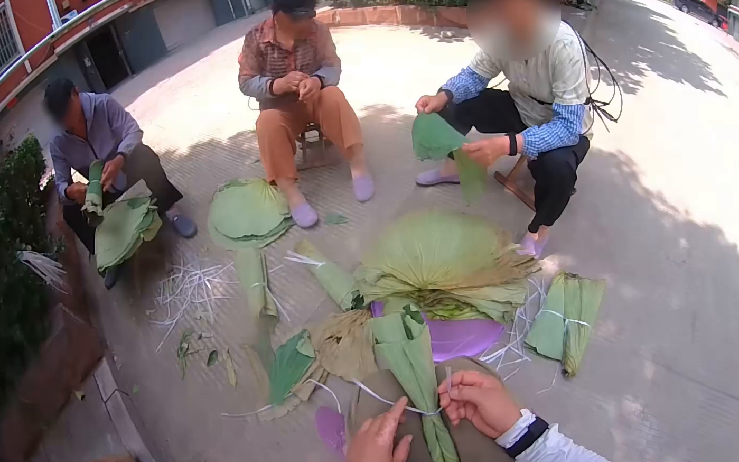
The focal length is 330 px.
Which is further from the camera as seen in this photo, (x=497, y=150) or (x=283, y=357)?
(x=283, y=357)

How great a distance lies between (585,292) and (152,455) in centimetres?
164.0

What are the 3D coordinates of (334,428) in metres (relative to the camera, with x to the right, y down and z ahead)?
(-0.107, 0.593, 0.843)

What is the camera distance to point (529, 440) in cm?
33.6

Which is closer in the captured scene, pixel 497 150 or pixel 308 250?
pixel 497 150

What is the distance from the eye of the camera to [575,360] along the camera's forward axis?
80.2cm

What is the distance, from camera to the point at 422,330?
0.47 metres

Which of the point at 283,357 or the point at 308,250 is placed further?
the point at 308,250

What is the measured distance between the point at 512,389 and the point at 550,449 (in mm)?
547

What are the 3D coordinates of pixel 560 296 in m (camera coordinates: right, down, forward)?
(0.658, 0.228, 0.966)

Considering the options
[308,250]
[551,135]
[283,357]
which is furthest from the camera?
[308,250]

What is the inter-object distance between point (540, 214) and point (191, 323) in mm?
1400

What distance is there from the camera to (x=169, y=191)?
1503 millimetres

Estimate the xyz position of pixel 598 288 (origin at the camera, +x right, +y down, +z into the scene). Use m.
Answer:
(0.821, 0.207, 0.942)

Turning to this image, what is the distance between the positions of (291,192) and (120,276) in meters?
1.16

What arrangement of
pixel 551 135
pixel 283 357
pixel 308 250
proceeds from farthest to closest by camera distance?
pixel 308 250
pixel 283 357
pixel 551 135

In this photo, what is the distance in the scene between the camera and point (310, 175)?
1.69 m

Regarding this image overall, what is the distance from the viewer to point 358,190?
151.4cm

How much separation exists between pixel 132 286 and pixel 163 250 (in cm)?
27.8

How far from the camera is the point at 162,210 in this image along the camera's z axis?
1537mm

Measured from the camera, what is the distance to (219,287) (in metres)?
1.28

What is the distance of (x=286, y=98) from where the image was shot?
56.43 inches

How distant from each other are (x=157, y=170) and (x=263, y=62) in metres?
0.78
